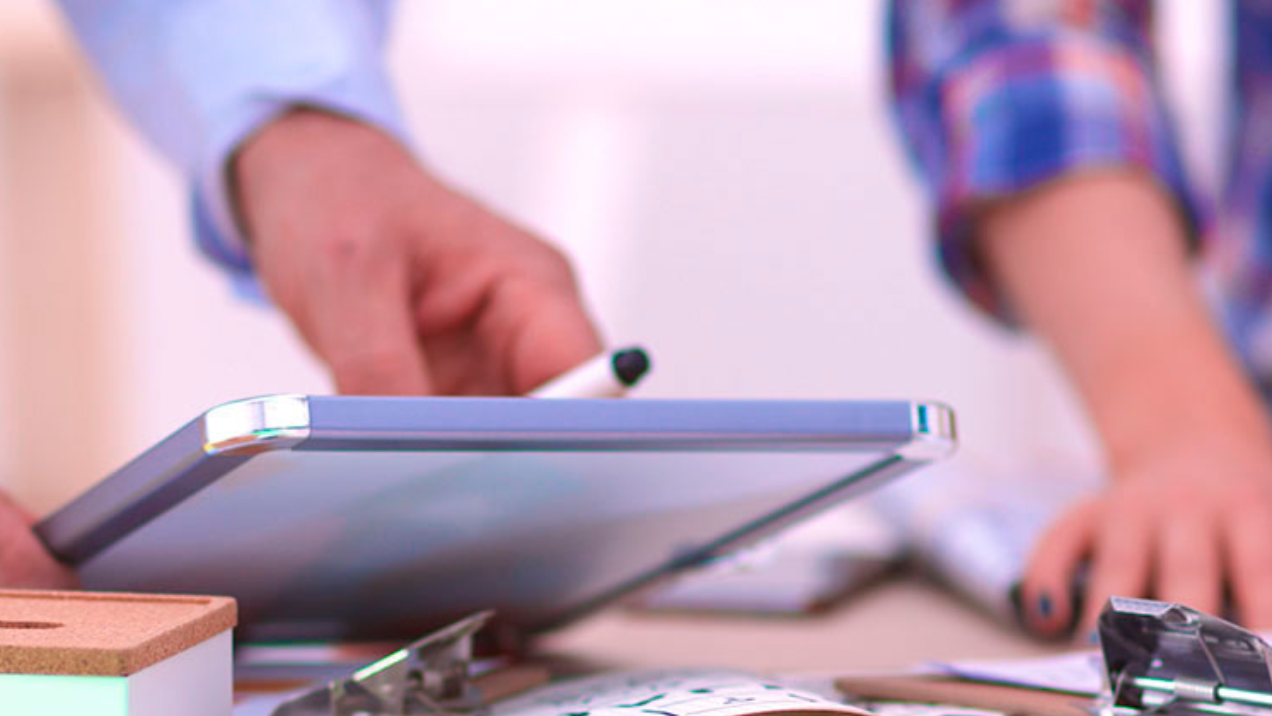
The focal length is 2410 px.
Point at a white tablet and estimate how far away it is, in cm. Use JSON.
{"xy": [473, 502], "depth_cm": 63.4}
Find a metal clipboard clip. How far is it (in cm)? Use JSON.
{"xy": [1233, 684], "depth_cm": 60.2}
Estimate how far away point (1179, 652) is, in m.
0.607
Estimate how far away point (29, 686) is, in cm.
53.3
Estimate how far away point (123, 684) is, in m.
0.528
